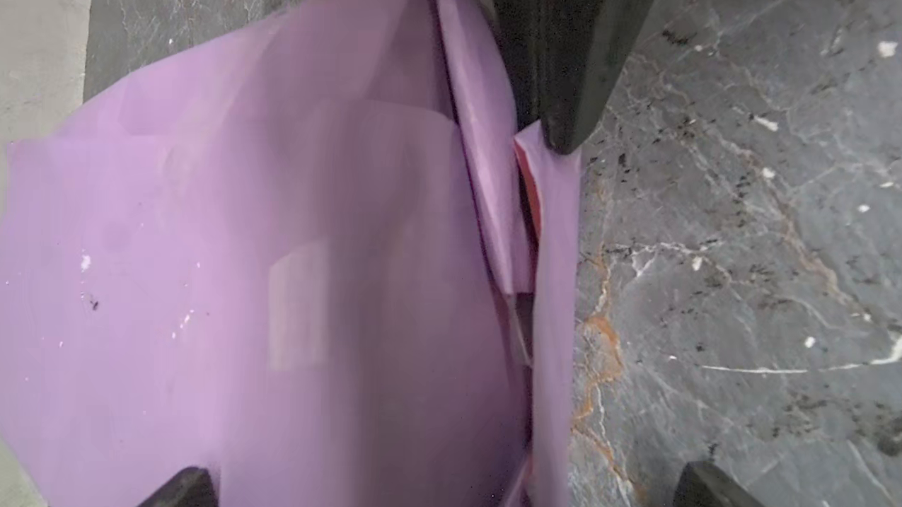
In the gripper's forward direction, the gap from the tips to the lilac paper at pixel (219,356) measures 0.017 meters.
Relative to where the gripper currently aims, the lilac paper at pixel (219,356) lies 0.046 meters to the left and 0.022 meters up.
